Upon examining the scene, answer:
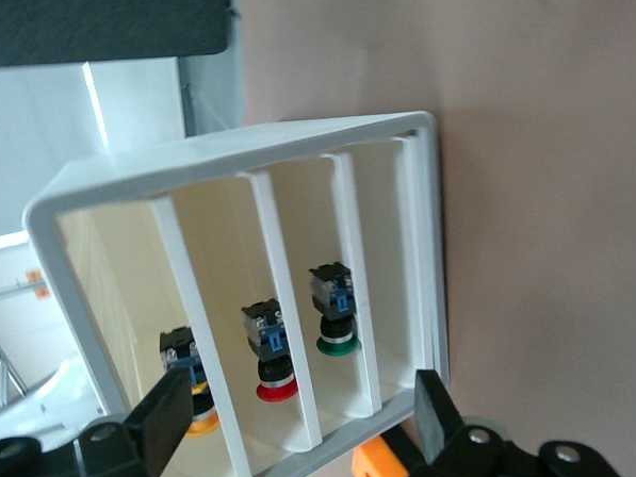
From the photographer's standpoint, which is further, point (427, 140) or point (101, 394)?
point (427, 140)

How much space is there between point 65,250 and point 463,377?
35.0 cm

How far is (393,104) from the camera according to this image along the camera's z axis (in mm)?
383

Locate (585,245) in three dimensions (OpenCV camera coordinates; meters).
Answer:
(0.170, 0.004, 0.256)

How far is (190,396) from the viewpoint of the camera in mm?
152

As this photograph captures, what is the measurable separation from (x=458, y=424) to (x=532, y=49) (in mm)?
240

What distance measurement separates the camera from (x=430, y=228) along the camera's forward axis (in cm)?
35.7

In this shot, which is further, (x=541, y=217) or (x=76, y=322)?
(x=541, y=217)

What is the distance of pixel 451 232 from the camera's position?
14.14 inches

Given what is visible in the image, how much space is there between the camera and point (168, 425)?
0.13 meters

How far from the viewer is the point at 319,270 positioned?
362 millimetres

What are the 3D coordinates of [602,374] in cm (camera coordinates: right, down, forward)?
(19.0, 9.1, 26.8)

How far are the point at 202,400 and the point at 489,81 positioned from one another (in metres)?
0.31

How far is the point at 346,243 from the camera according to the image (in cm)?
34.1

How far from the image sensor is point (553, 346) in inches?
11.67

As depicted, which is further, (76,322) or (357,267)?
(357,267)

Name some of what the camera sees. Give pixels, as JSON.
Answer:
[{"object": "orange-capped button", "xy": [197, 409]}]

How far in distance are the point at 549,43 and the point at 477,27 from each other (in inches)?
2.26
